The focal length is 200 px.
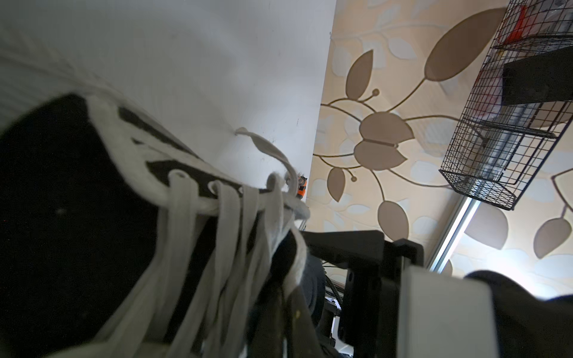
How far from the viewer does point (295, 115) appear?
0.34 m

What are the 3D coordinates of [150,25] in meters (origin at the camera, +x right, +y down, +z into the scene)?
(-0.063, -0.067, 0.093)

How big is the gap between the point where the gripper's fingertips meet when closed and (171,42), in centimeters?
13.2

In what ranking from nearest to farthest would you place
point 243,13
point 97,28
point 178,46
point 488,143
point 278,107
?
point 97,28 < point 178,46 < point 243,13 < point 278,107 < point 488,143

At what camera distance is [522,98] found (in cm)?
32.9

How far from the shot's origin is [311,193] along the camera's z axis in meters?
0.69

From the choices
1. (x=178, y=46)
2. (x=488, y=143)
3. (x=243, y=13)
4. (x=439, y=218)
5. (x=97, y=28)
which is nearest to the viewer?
(x=97, y=28)

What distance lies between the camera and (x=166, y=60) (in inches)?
4.12

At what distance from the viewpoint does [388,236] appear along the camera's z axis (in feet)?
2.08

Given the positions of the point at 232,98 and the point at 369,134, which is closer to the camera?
the point at 232,98

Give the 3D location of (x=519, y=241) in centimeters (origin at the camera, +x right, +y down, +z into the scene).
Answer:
(58.3, 14.7, 49.6)

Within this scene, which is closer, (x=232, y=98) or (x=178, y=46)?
(x=178, y=46)

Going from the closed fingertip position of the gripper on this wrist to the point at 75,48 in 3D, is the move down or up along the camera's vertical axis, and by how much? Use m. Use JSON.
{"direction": "up", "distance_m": 0.094}

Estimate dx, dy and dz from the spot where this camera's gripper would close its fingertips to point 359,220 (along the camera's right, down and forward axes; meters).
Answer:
(0.241, 0.077, 0.557)

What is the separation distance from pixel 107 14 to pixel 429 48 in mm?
572

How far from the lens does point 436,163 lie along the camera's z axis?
51.3cm

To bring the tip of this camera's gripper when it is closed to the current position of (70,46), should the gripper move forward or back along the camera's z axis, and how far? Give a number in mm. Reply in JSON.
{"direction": "back", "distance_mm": 26}

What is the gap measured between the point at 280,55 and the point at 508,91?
400 mm

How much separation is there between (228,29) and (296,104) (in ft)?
0.64

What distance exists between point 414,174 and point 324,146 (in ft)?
0.83

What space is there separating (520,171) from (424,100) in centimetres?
24.8

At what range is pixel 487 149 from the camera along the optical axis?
0.45 metres

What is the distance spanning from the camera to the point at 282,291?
0.269 feet

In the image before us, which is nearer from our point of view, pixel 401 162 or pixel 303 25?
pixel 303 25

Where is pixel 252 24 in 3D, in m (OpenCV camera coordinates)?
(-0.028, -0.125, 0.172)

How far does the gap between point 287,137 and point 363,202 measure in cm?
40.6

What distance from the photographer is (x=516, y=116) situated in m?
0.35
